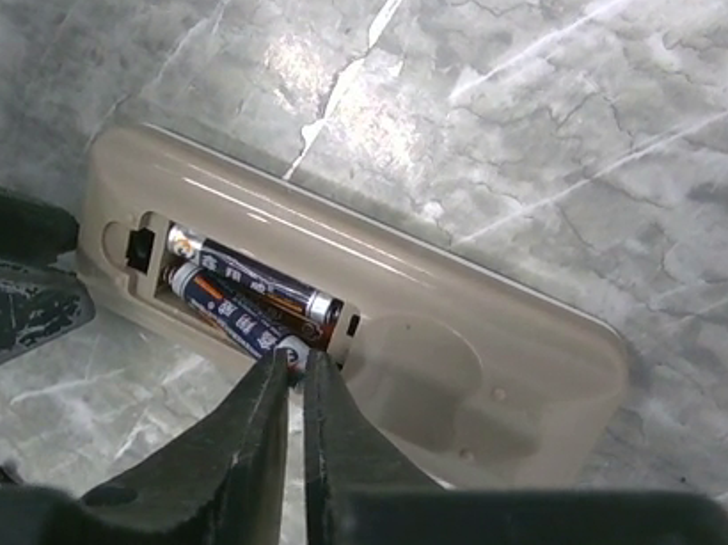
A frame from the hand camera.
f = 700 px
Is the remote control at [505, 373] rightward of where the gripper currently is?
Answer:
Yes
